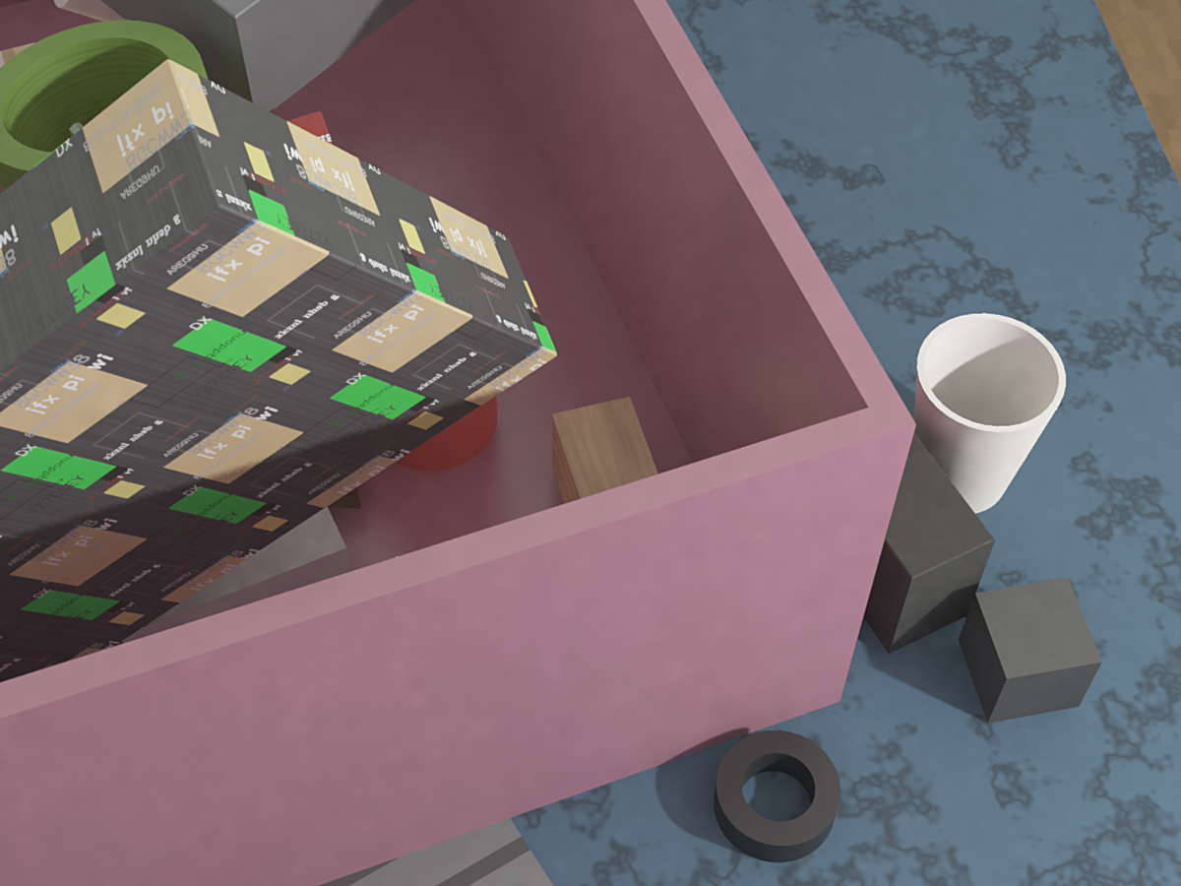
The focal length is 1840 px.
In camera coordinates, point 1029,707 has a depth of 0.829 meters.
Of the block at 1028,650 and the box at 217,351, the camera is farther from the block.
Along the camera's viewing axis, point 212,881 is 0.744 meters out.
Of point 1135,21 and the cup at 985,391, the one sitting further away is point 1135,21.
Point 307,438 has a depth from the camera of 0.712 meters.
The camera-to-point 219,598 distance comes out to 0.839 meters.
